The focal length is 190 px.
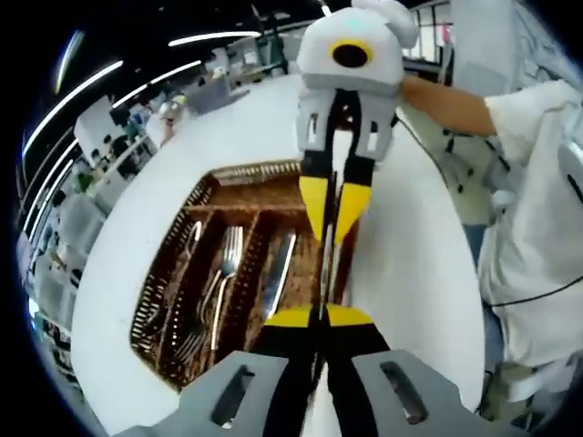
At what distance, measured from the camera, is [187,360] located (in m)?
0.162

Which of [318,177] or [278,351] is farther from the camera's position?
[318,177]

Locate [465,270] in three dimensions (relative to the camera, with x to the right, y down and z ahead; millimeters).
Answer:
(199, 59, 182)

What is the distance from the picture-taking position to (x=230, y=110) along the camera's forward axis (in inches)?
32.16

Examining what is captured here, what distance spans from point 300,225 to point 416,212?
0.557ft

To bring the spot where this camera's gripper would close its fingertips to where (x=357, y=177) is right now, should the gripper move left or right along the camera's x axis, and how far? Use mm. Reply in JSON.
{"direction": "right", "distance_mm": 37}

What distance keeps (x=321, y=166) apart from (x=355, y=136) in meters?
0.038

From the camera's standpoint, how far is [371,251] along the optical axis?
0.754 ft

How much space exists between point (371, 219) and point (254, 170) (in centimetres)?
21.1

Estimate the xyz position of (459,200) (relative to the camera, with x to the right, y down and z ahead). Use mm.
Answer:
(1082, -171, 1069)

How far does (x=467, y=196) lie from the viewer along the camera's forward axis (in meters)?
1.072

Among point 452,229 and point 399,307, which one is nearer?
point 399,307

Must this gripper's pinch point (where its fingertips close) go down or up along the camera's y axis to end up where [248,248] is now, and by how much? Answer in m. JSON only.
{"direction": "up", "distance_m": 0.023}

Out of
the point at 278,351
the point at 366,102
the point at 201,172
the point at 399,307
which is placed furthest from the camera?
the point at 201,172

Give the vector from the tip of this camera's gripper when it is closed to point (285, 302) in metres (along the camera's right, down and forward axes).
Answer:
(-0.024, 0.038, 0.081)

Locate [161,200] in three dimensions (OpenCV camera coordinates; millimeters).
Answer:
(-406, -66, 415)

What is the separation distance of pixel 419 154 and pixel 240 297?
0.402 m

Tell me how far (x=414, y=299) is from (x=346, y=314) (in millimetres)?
142

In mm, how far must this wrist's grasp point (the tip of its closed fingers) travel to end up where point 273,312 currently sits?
95

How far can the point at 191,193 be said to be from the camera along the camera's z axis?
30.5cm

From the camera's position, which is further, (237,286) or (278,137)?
(278,137)

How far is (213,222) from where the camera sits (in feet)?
0.864

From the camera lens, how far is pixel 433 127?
5.534ft

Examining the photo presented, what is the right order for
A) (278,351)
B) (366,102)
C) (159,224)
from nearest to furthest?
(278,351), (366,102), (159,224)

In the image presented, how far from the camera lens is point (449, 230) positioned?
22.0 cm

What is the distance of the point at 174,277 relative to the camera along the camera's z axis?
0.817 feet

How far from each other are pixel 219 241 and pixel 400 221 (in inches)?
10.48
